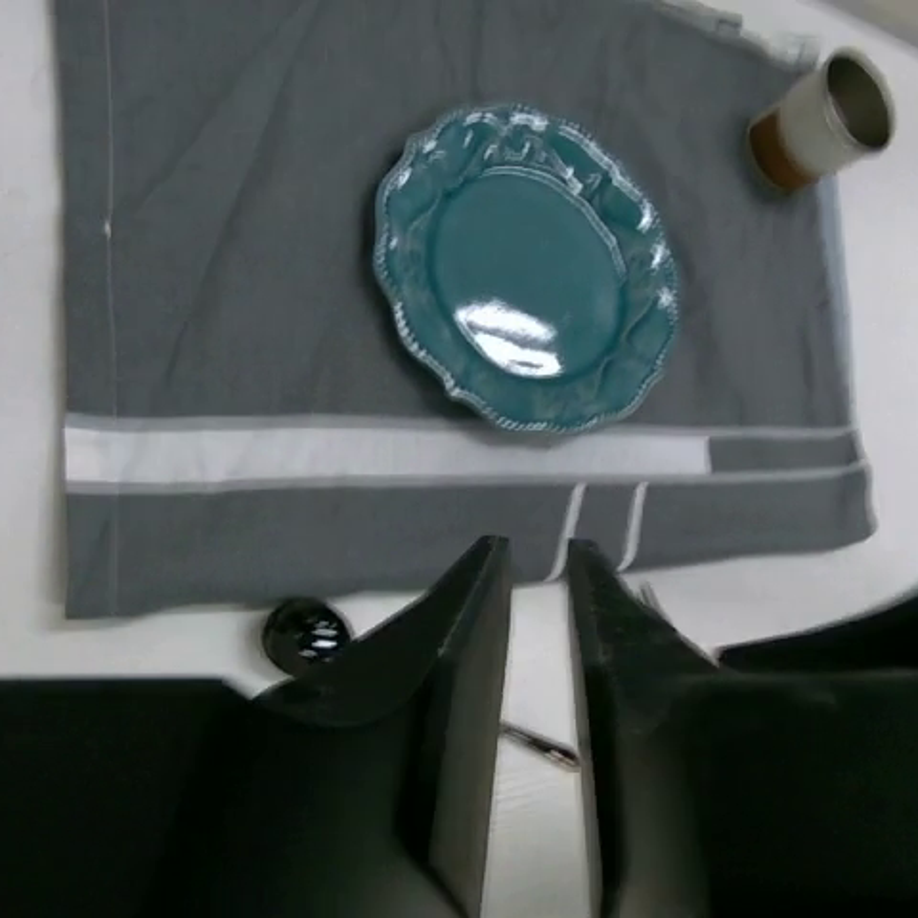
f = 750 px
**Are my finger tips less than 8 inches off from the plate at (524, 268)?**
Nope.

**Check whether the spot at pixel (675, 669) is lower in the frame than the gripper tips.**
Yep.

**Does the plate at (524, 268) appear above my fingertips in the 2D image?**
Yep.

